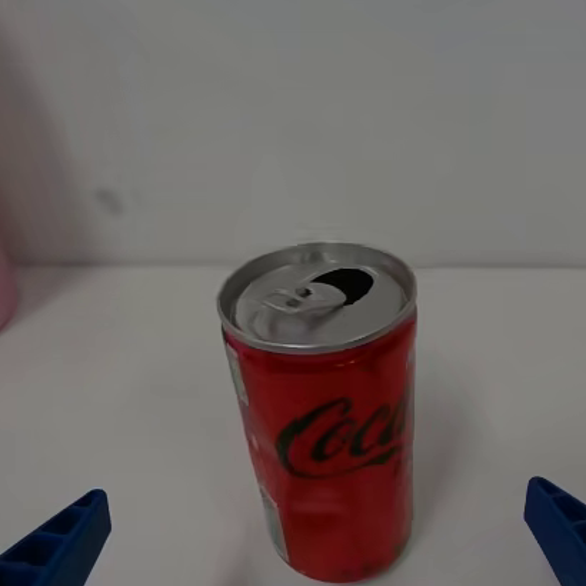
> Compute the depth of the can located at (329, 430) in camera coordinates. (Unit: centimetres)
Relative to the camera, the can located at (329, 430) sits at a depth of 15 centimetres.
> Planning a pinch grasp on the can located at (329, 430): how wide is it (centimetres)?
The width of the can located at (329, 430) is 5 centimetres.
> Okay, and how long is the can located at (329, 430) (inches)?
From one end to the other, the can located at (329, 430) is roughly 4 inches.
